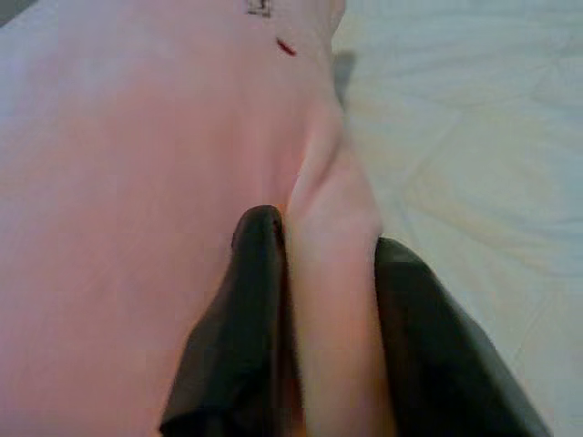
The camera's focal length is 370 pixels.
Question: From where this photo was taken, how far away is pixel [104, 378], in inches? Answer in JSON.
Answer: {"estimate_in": 2.8}

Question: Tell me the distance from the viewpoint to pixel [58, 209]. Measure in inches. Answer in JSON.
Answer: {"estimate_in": 3.6}

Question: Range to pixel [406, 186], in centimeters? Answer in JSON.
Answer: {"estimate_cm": 21.9}

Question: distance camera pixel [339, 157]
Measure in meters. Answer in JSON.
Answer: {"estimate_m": 0.120}

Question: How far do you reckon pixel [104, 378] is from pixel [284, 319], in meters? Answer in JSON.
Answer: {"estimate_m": 0.037}

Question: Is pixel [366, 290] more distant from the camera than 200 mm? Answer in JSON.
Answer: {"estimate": false}

